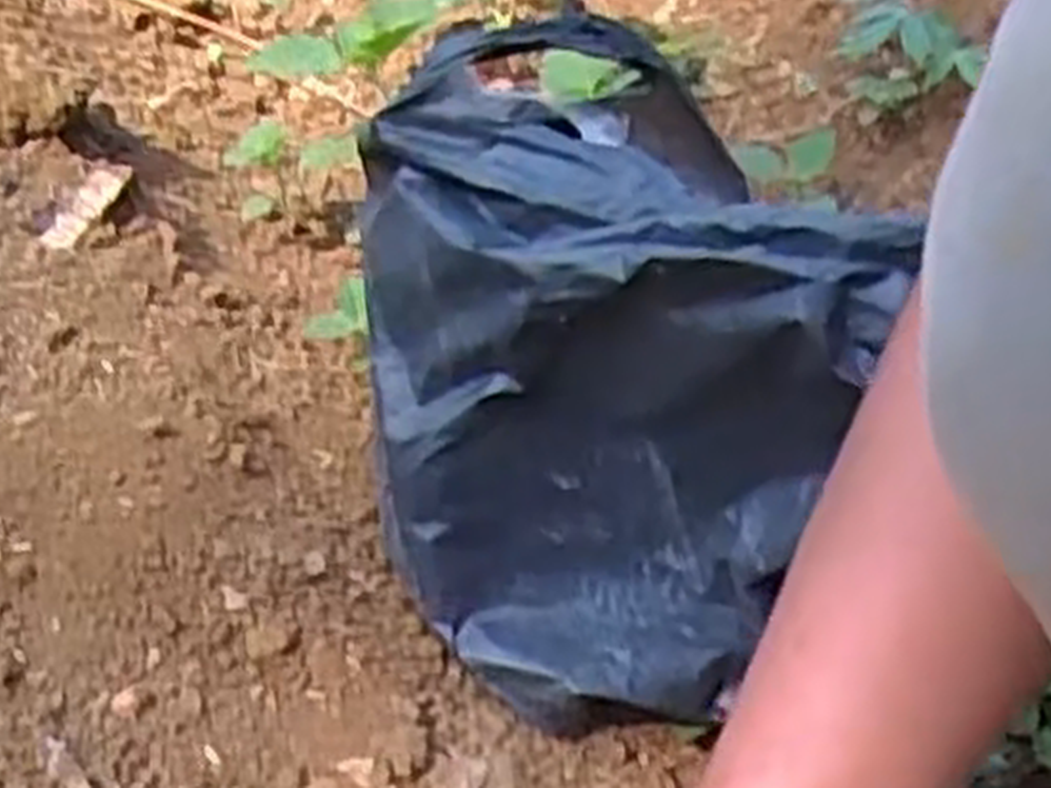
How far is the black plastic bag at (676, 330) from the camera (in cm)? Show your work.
Opposite edges: (576, 11), (576, 735)
Physical span ≈ 27.0 cm
Span in the image = 735 − 11 = 724 px
Focal length ≈ 1440 px
Distance from the camera = focal length × physical span ÷ span in the image = 1440 × 27.0 ÷ 724 = 53.7 cm
